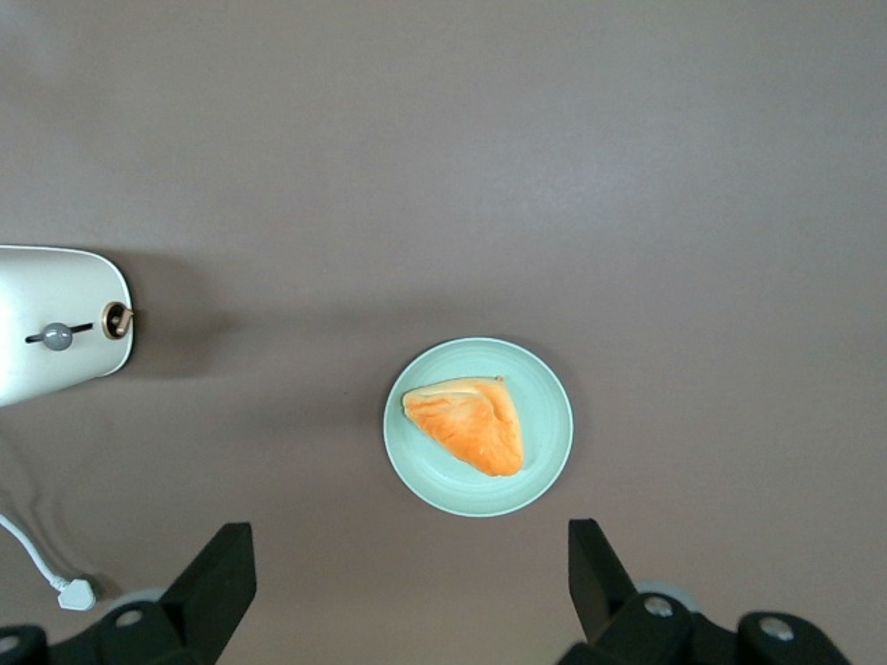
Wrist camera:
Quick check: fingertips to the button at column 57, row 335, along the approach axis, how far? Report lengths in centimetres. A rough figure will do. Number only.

30

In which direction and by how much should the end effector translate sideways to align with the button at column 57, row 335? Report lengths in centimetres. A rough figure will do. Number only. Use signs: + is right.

-33

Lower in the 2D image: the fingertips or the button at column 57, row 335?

the fingertips

